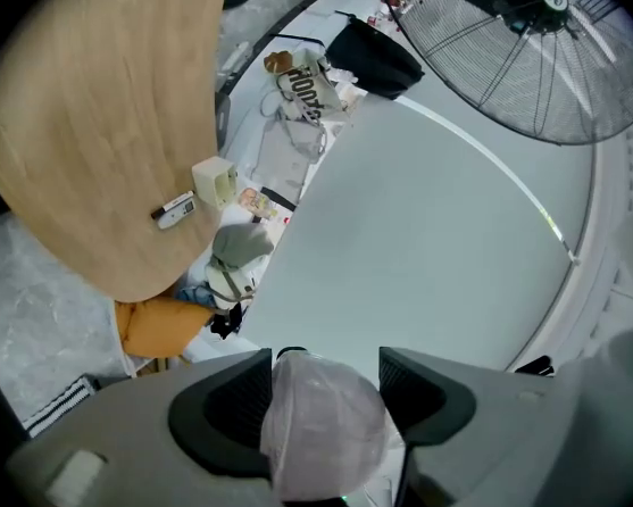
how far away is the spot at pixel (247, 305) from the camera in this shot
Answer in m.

1.046

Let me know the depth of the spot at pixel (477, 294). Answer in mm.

752

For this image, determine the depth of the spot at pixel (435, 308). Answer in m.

0.809

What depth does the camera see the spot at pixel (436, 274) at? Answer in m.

0.798

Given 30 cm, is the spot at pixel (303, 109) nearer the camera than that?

No

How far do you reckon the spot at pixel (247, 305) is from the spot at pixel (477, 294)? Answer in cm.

144.7

